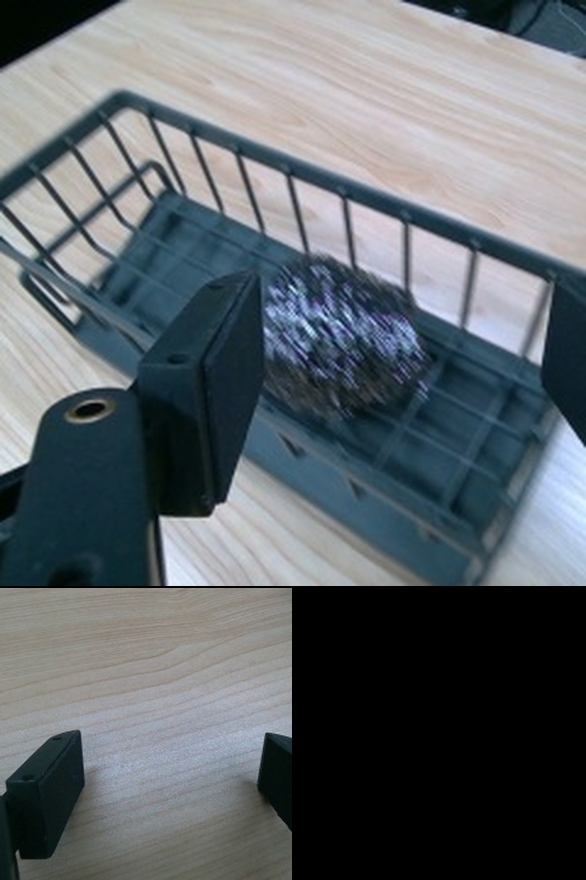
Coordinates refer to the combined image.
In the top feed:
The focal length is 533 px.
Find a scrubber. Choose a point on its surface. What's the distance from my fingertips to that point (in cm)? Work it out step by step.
Where the fingertips would meet: at (402, 323), depth ≈ 11.2 cm
Scrubber: at (342, 333), depth ≈ 17.1 cm
Forward = object depth - fingertip depth = 17.1 - 11.2 = 5.9 cm
Right of the fingertips ≈ -1.4 cm
Down from the fingertips ≈ 0.7 cm
Total distance = √(forward² + right² + down²) = √(5.9² + (-1.4)² + 0.7²) = 6.1 cm
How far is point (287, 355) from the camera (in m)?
0.17
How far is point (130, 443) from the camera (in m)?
0.06
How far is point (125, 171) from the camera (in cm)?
36.7
